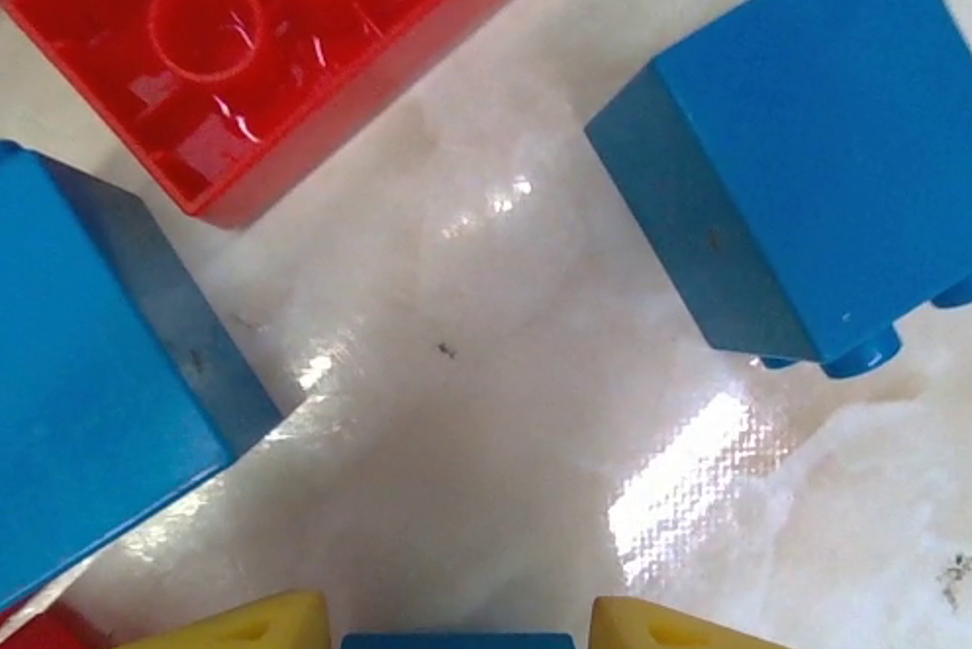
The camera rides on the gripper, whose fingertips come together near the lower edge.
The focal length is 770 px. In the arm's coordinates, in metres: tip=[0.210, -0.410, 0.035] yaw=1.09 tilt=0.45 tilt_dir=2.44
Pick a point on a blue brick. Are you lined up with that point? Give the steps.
Blue brick: at (822, 169)
Going straight down, the gripper lands at: (458, 628)
Gap right in the picture ≈ 0.037 m
Gap up in the picture ≈ 0.053 m
Picture right, in the arm's axes = (cos(yaw), sin(yaw)) = (cos(1.09), sin(1.09)) = (0.462, 0.887)
Picture up, in the arm's axes = (-sin(yaw), cos(yaw)) = (-0.887, 0.462)
Move = gap right × picture right + gap up × picture up = 0.037 × (0.462, 0.887) + 0.053 × (-0.887, 0.462) = (-0.030, 0.057) m
Goal = tip + move = (0.210, -0.410) + (-0.030, 0.057) = (0.180, -0.353) m
Distance to move = √((-0.030)² + 0.057²) = 0.064 m
Lined up (within 0.02 m)? 0.064 ≥ 0.02, so no
